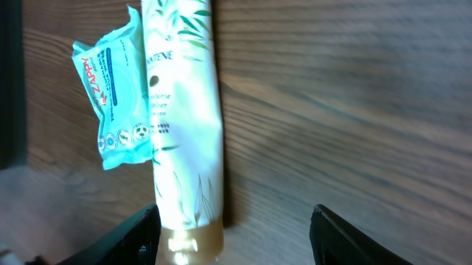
- Imagine looking back at the camera from the far side of the scene. Would the packet seen at (x=108, y=62) be on your right or left compared to the cream Pantene tube?
= right
- If the cream Pantene tube were pushed toward the right edge of the photo, would it get horizontally farther from the packet seen at (x=108, y=62)?
= yes
